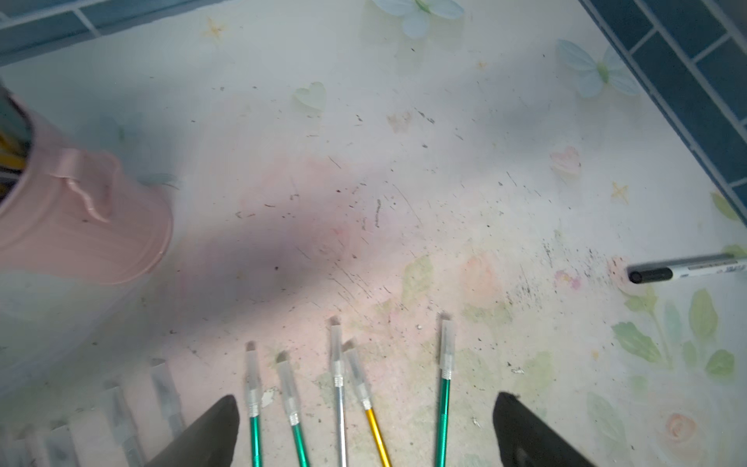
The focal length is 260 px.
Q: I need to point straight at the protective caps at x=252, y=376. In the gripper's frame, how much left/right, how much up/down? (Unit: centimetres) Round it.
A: left by 9 centimetres, then down by 10 centimetres
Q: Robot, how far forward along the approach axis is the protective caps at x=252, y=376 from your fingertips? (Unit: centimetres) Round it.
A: 9 centimetres
